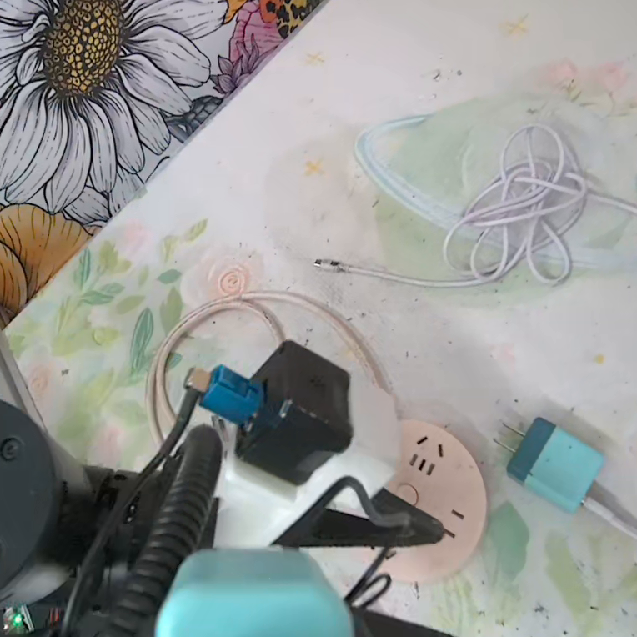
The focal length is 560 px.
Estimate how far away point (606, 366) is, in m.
0.39
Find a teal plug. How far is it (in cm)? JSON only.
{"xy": [555, 465], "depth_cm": 35.5}
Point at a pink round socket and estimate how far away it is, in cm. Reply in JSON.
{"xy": [438, 479], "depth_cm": 37.8}
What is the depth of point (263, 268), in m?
0.53
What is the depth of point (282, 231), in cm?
53.9
